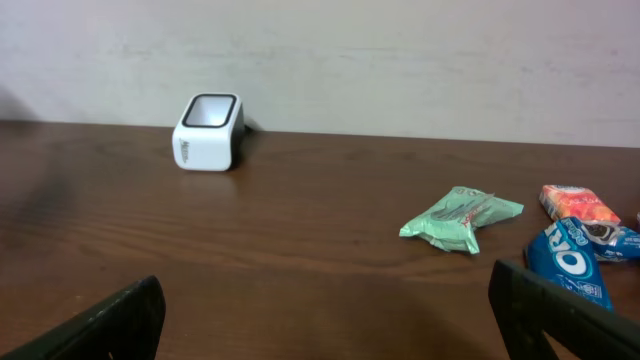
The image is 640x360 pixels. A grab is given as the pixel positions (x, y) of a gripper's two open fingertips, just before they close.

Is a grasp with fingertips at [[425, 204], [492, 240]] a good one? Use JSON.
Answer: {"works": true}

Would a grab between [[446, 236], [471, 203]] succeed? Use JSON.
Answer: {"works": false, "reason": "finger_hits_object"}

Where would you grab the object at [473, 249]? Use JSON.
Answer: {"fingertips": [[424, 205], [487, 243]]}

